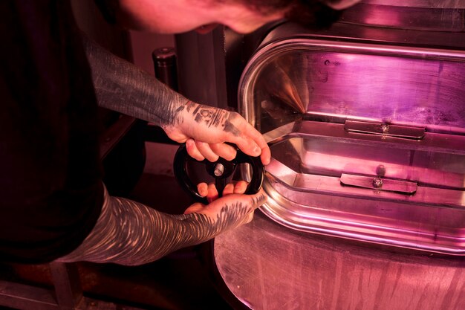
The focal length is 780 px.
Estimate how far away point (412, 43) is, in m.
1.26
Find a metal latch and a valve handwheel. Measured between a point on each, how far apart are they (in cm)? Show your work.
Metal latch: pixel (385, 129), depth ≈ 138.5 cm
Valve handwheel: pixel (217, 172), depth ≈ 137.6 cm
Offset across the image ≈ 30.7 cm
Depth offset = 138.5 − 137.6 = 0.9 cm
Total distance = √(offset across the image² + depth offset²) = √(30.7² + 0.9²) = 30.7 cm
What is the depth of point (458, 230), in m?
1.46
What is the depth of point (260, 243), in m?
1.50
